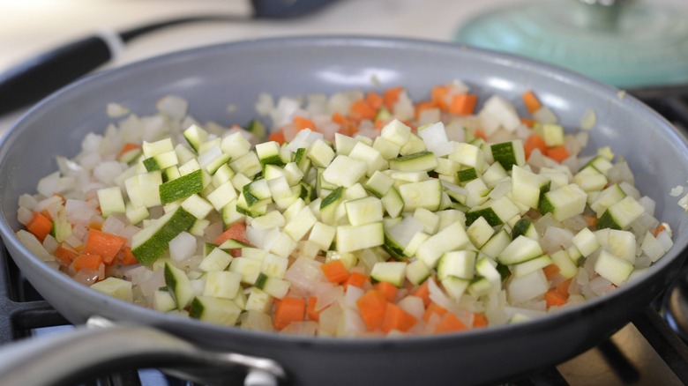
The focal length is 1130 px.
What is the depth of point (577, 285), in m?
0.42
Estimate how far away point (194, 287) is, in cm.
40.2
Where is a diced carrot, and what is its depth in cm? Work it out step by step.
Location: (103, 245)
Edge pixels: (86, 242), (122, 247)
Apparent size = sqrt((122 - 86)^2 + (247 - 242)^2) = 36 px
True size ≈ 1.4 cm
Distance from the camera = focal length * true size / apparent size = 1130 * 1.4 / 36 = 43.9 cm
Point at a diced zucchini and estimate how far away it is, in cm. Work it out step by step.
Location: (160, 235)
Edge pixels: (135, 256), (189, 212)
Apparent size = sqrt((189 - 135)^2 + (256 - 212)^2) = 70 px
True size ≈ 2.6 cm
Distance from the camera = focal length * true size / apparent size = 1130 * 2.6 / 70 = 42.0 cm
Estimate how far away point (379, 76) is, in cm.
54.3
